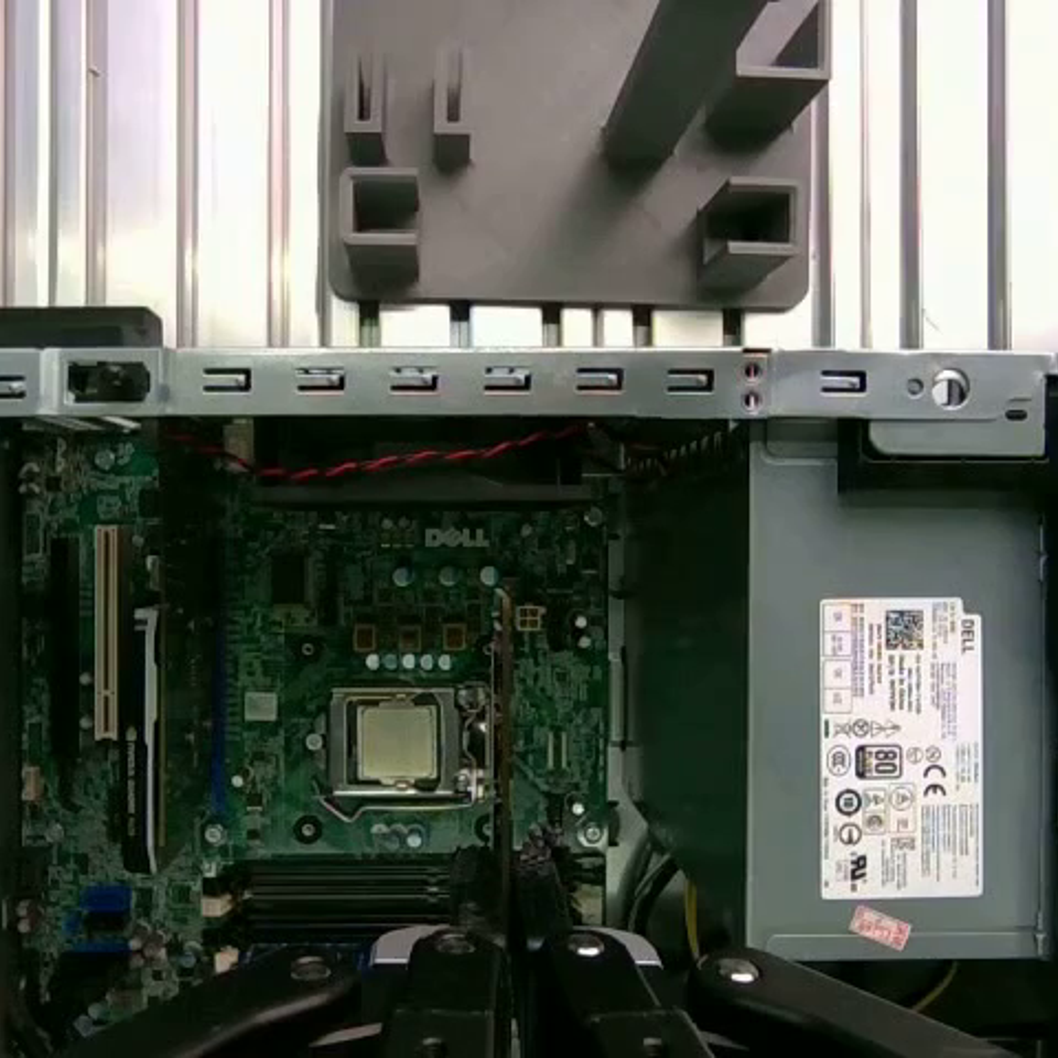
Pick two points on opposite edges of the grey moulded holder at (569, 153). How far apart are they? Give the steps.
Actual span ~ 20.9 cm
Opposite edges: (327, 155), (810, 155)
Span in the image = 810 - 327 = 483 px
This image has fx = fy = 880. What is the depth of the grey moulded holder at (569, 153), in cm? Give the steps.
Distance from the camera = focal length * actual span / span in the image = 880 * 20.9 / 483 = 38.1 cm
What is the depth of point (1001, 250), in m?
0.381
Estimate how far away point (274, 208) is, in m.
0.376
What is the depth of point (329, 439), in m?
0.219
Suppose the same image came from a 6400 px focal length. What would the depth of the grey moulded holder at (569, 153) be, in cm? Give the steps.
Distance from the camera = focal length * actual span / span in the image = 6400 * 20.9 / 483 = 276.9 cm
